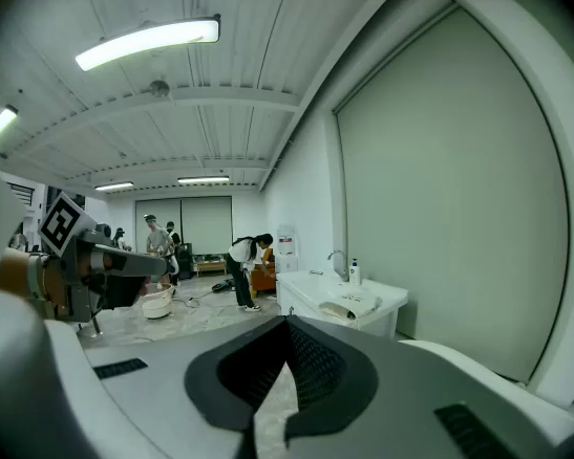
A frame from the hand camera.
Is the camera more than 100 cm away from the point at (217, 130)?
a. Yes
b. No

a.

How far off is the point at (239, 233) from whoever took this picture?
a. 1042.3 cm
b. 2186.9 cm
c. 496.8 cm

c.

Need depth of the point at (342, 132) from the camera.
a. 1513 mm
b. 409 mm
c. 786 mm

a.

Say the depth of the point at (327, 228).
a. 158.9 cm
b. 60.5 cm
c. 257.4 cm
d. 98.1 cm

a.

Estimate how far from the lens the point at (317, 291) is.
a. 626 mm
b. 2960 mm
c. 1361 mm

c.

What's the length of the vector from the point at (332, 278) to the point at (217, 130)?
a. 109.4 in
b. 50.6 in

a.

